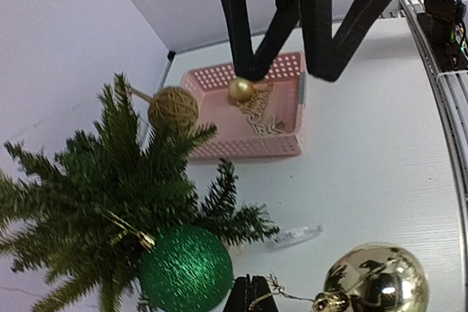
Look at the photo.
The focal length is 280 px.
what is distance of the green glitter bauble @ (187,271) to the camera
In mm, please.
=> 180 mm
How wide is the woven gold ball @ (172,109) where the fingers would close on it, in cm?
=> 5.2 cm
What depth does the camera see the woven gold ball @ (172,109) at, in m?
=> 0.267 m
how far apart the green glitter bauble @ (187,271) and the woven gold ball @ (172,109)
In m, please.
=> 0.156 m
